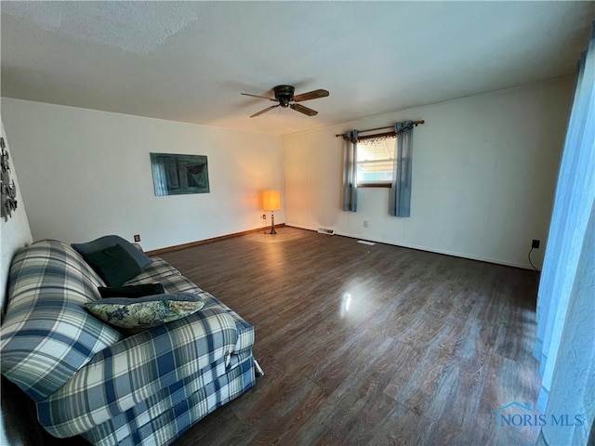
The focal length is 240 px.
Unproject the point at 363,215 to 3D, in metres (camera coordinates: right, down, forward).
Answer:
(1.25, -0.15, 4.55)

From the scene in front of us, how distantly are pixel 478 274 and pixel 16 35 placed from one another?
4.70 metres

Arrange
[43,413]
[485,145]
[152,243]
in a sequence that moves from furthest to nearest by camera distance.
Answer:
[152,243]
[485,145]
[43,413]

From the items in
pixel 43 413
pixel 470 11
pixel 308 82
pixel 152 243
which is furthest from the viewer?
pixel 152 243

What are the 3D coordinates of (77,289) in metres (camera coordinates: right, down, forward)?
(-1.16, 0.35, 1.28)

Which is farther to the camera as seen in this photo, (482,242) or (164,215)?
(164,215)

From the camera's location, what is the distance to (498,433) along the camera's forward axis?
1192mm

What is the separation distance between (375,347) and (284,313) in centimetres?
83

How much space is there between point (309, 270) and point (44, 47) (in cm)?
314

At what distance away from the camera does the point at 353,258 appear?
11.9ft

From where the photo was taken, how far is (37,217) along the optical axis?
10.3 feet

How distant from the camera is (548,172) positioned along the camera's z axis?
2.78 metres

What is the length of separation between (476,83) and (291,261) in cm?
313

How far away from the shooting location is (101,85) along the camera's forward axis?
2533 millimetres

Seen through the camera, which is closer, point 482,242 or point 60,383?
point 60,383

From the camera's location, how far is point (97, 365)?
0.95m

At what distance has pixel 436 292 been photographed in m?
2.56

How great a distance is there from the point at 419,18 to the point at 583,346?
74.7 inches

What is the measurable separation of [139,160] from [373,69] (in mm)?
3586

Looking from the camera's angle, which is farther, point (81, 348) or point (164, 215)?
point (164, 215)

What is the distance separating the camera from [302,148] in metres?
5.32

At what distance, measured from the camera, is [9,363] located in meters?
0.77

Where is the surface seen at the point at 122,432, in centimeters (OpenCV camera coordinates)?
(-75, 89, 103)
